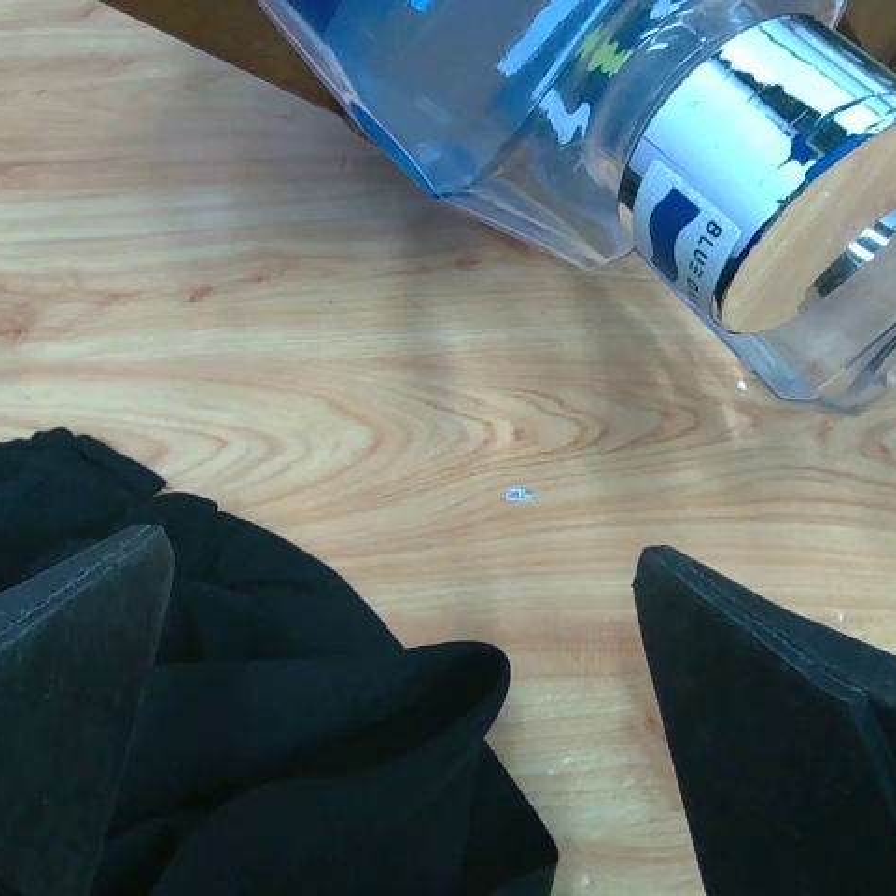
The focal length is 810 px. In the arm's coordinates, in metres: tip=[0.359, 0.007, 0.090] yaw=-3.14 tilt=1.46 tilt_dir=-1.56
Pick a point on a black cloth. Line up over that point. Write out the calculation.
Black cloth: at (312, 779)
Where the gripper would land: (422, 687)
Gap right in the picture ~ -0.017 m
Gap up in the picture ~ -0.035 m
Picture right, in the arm's axes = (cos(yaw), sin(yaw)) = (cos(-3.14), sin(-3.14)) = (-1.000, -0.002)
Picture up, in the arm's axes = (-sin(yaw), cos(yaw)) = (0.002, -1.000)
Move = gap right * picture right + gap up * picture up = -0.017 * (-1.000, -0.002) + (-0.035) * (0.002, -1.000) = (0.017, 0.035) m
Goal = tip + move = (0.359, 0.007) + (0.017, 0.035) = (0.376, 0.042) m
Distance to move = sqrt(0.017**2 + 0.035**2) = 0.039 m
Lined up before the move (within 0.02 m)? 0.039 >= 0.02, so no
